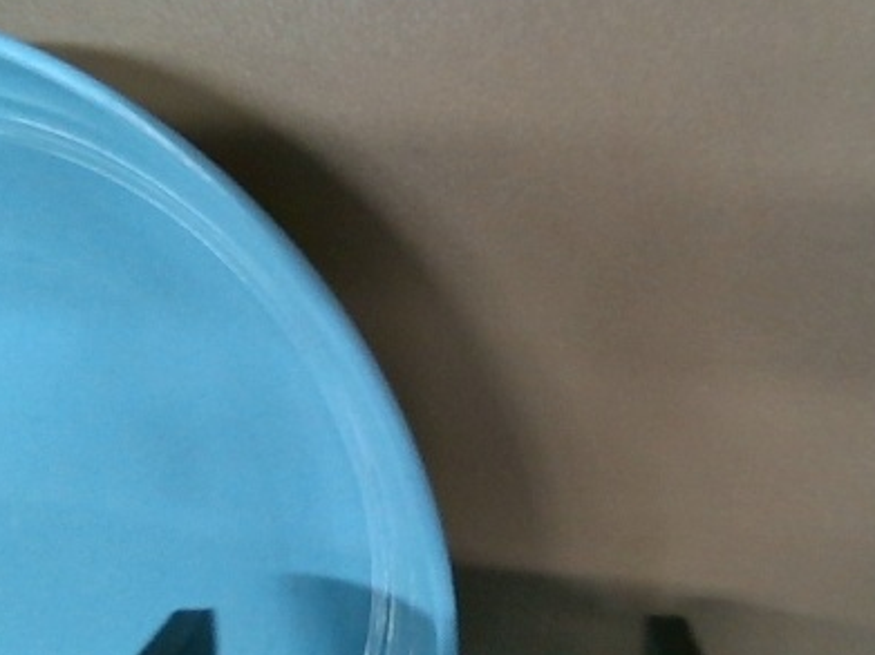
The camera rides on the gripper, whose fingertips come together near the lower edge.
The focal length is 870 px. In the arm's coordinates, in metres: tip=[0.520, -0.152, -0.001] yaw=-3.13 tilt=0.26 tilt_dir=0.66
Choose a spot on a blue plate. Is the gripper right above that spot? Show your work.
Blue plate: at (77, 407)
Where the gripper would land: (436, 647)
Gap right in the picture ~ -0.063 m
Gap up in the picture ~ 0.047 m
Picture right, in the arm's axes = (cos(yaw), sin(yaw)) = (cos(-3.13), sin(-3.13)) = (-1.000, -0.012)
Picture up, in the arm's axes = (-sin(yaw), cos(yaw)) = (0.012, -1.000)
Move = gap right * picture right + gap up * picture up = -0.063 * (-1.000, -0.012) + 0.047 * (0.012, -1.000) = (0.064, -0.046) m
New position = tip + move = (0.520, -0.152) + (0.064, -0.046) = (0.584, -0.198) m
Length of the move = sqrt(0.064**2 + (-0.046)**2) = 0.079 m
Lined up (within 0.02 m)? 0.079 >= 0.02, so no
